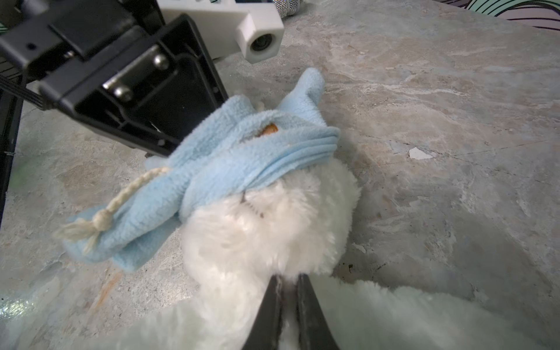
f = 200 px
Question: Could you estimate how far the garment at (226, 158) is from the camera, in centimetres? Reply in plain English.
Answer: From the lens, the garment at (226, 158) is about 9.8cm away.

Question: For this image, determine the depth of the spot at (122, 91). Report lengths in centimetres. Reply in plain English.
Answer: Measured from the camera, the spot at (122, 91) is 9.2cm away.

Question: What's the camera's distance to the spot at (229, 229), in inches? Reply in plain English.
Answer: From the lens, the spot at (229, 229) is about 3.9in away.

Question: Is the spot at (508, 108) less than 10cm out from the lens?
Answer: Nope

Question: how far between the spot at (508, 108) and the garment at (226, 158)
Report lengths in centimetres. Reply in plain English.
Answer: The garment at (226, 158) lies at a distance from the spot at (508, 108) of about 30.6cm.

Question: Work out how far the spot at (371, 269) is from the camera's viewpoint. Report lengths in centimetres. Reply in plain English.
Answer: Looking through the camera, the spot at (371, 269) is about 15.1cm away.

